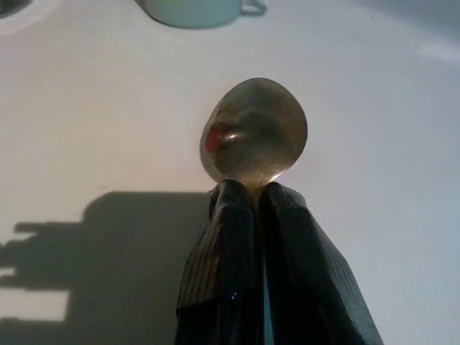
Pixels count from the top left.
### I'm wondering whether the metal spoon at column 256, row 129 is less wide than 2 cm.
No

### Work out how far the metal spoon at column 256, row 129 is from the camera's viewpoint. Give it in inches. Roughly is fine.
5 in from the camera.

